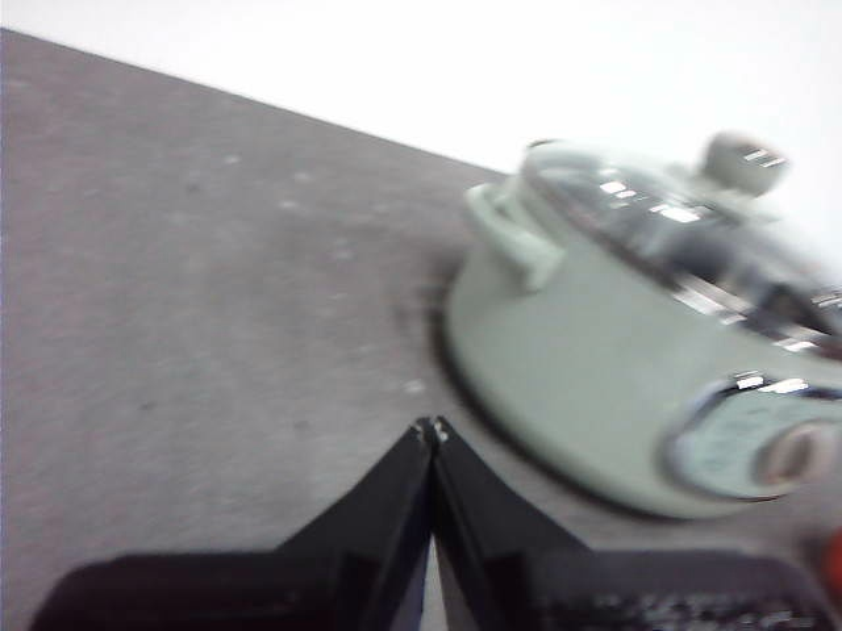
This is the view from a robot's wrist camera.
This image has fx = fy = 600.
How far ahead of the fingertips is the knob @ 743,164, measured along the gripper's pointing direction? Use inches.
=> 8.9 inches.
Would lining up on the knob @ 743,164 mean heading right?
=> Yes.
camera view, up or down, to get the fingers pointed at the knob @ 743,164
=> Up.
